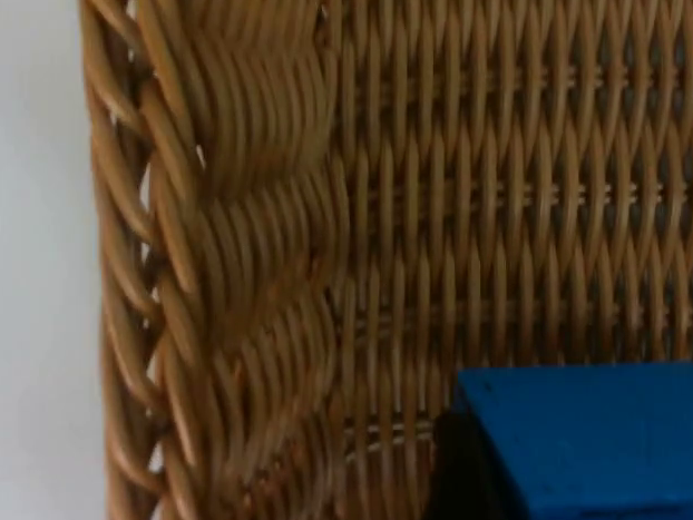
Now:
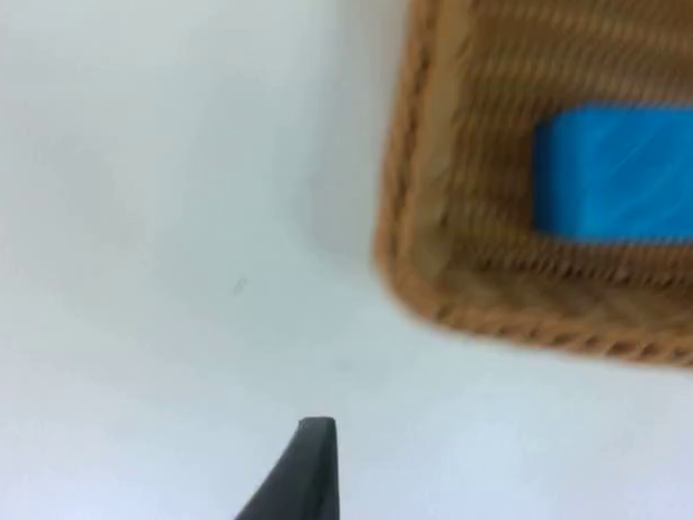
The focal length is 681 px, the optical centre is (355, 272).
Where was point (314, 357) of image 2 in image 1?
out of view
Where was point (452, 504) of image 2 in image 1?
out of view
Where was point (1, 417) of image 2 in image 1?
out of view
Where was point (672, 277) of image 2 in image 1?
out of view
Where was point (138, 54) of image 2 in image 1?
out of view
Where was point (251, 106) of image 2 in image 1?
out of view
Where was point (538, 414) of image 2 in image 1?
out of view
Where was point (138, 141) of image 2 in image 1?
out of view
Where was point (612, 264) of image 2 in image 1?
out of view
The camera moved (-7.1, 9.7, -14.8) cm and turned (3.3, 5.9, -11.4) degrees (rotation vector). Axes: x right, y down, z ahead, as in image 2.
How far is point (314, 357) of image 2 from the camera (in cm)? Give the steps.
In image 1: out of view, so can't triangulate
Estimated depth: about 30.4 cm
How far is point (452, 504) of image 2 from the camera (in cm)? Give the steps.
In image 1: out of view, so can't triangulate
Estimated depth: about 31.4 cm
